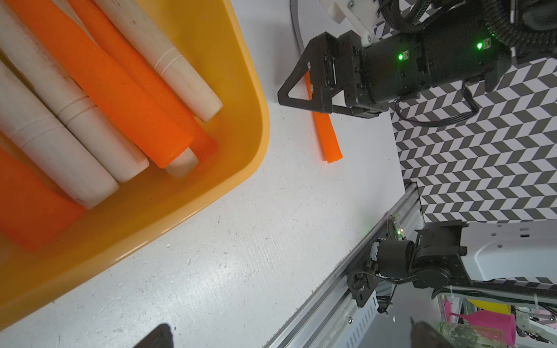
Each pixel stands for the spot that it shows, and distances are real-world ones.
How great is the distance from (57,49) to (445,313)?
888 millimetres

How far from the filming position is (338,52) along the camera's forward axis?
0.255 metres

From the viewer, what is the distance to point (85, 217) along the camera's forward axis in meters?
0.149

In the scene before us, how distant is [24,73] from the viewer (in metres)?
0.132

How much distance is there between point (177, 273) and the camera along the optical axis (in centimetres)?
20.0

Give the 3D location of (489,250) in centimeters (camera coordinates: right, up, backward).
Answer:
(24.8, -8.5, -28.5)

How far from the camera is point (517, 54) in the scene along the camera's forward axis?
18.8 cm

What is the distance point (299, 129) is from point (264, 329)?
0.792 feet

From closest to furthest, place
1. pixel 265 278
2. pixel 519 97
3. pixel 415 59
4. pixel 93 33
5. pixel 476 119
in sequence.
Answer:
pixel 93 33, pixel 415 59, pixel 265 278, pixel 519 97, pixel 476 119

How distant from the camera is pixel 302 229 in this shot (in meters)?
0.326

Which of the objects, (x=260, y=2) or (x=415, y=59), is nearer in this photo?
(x=415, y=59)

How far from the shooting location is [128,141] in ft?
0.521

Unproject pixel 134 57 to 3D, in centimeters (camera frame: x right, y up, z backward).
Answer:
(-10.3, 7.7, -17.3)

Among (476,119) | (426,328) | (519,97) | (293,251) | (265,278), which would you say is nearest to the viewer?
(426,328)

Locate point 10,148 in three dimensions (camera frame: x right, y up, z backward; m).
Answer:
(-0.150, 0.013, -0.131)

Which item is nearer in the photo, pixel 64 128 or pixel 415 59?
pixel 64 128

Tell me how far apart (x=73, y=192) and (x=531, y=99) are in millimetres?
705

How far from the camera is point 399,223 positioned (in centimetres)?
51.2

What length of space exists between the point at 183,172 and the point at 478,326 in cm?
81.0

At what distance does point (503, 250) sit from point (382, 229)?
21.6 cm

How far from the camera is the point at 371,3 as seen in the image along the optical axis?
9.68 inches

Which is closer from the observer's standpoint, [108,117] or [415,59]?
[108,117]

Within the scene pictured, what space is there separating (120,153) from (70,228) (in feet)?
0.165
